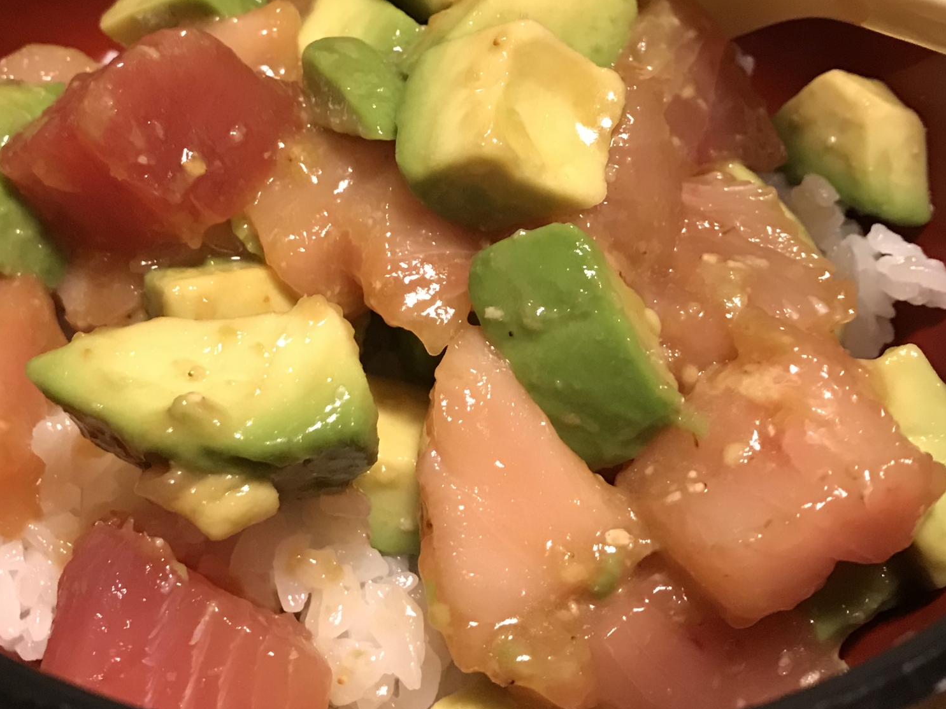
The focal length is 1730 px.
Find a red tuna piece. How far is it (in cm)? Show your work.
Pixel: (781, 474)
Edge pixels: (661, 545), (888, 415)
Size in the image = √((888 − 661)² + (545 − 415)²) = 262 px
True size ≈ 2.3 cm
Distance from the camera = focal length × true size ÷ size in the image = 1730 × 2.3 ÷ 262 = 15.2 cm
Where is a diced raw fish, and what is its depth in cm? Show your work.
Pixel: (516, 530)
Edge pixels: (466, 328), (562, 706)
Size in the image = √((562 − 466)² + (706 − 328)²) = 390 px
True size ≈ 3.6 cm
Distance from the camera = focal length × true size ÷ size in the image = 1730 × 3.6 ÷ 390 = 16.0 cm
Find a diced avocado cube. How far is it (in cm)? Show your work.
Pixel: (225, 395)
Edge pixels: (27, 372), (376, 410)
Size in the image = √((376 − 27)² + (410 − 372)²) = 351 px
True size ≈ 3.2 cm
Distance from the camera = focal length × true size ÷ size in the image = 1730 × 3.2 ÷ 351 = 15.8 cm
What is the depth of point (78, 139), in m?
0.173
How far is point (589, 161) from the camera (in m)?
0.170
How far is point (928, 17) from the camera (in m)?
0.182
